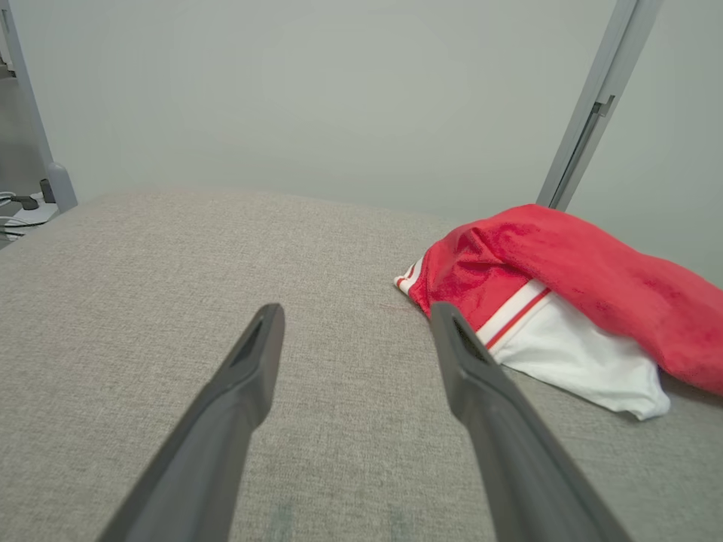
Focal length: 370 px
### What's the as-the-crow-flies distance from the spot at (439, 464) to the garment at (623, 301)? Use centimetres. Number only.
14.8

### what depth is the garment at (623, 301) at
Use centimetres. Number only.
22.2

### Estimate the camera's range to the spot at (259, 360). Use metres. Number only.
0.083

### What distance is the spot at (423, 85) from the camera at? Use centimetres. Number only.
60.6

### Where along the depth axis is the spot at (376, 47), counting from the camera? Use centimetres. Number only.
58.2

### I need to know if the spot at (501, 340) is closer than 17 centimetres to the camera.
no

